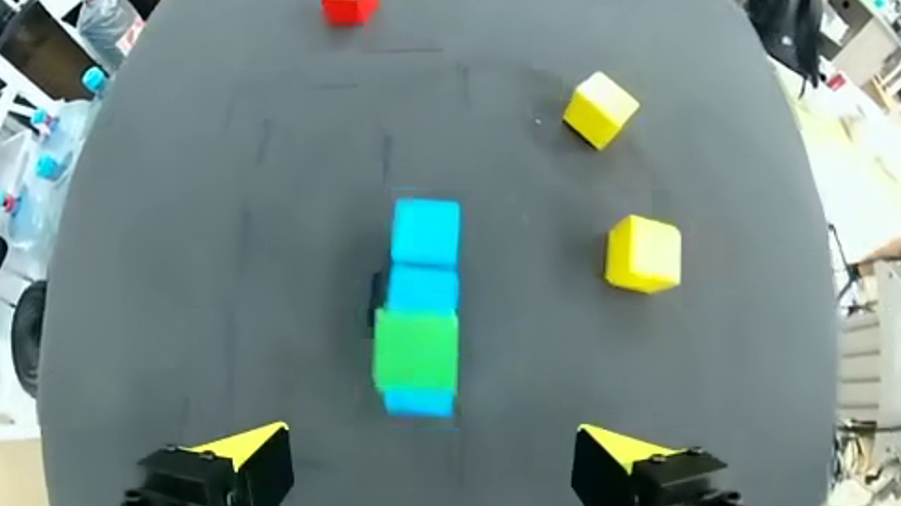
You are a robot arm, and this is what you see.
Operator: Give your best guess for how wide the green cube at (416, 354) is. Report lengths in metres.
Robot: 0.031 metres
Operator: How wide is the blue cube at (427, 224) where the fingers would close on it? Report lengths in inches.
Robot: 1.2 inches
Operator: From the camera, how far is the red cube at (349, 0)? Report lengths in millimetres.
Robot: 222 millimetres
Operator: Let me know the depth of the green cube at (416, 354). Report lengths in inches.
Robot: 5.7 inches
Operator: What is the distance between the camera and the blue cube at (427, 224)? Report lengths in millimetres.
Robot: 184 millimetres
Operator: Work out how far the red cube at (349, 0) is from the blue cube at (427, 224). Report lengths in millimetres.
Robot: 189 millimetres
